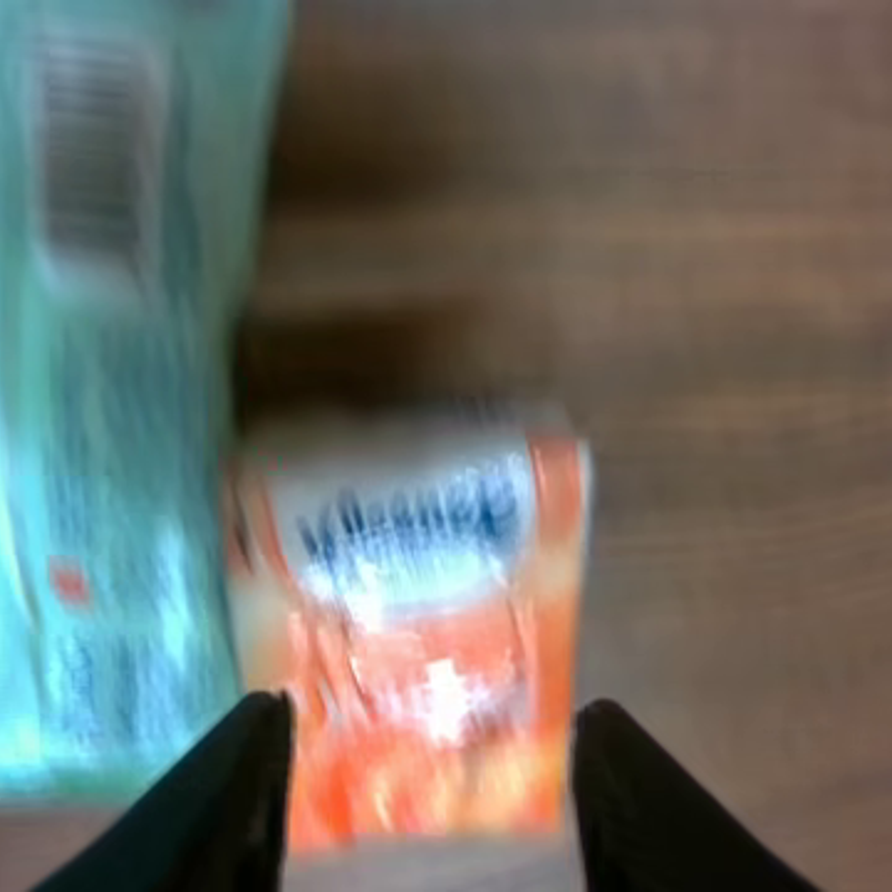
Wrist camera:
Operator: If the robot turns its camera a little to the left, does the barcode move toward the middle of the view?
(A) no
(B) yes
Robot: B
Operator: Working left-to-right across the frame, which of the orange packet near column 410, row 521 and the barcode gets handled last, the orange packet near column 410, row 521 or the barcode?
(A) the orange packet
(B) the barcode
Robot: A
